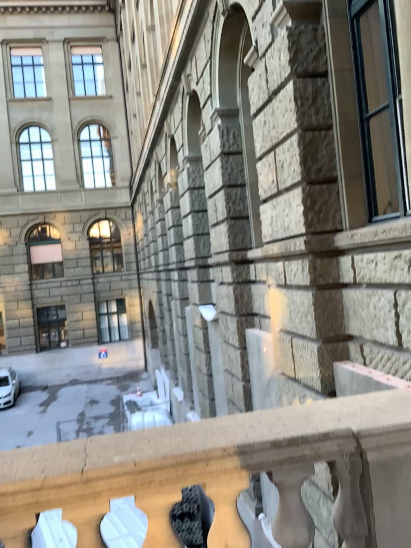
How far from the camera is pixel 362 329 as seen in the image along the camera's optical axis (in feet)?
15.2

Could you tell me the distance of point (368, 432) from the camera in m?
1.85

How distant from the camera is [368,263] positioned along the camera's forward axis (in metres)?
4.49

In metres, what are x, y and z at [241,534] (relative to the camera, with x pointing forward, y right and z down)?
(1.89, 0.12, 0.87)

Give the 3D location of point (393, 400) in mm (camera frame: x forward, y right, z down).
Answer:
(2000, 674, 451)

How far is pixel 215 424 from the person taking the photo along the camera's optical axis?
1.89 metres

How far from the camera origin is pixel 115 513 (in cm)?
182

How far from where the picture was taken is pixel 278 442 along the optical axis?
1.81 meters

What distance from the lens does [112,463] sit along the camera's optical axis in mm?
1742

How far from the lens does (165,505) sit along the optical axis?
1847 mm

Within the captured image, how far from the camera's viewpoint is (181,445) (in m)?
1.79

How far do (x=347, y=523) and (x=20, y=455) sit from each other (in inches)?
44.3

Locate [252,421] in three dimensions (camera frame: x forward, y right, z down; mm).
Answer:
(1904, 158, 497)
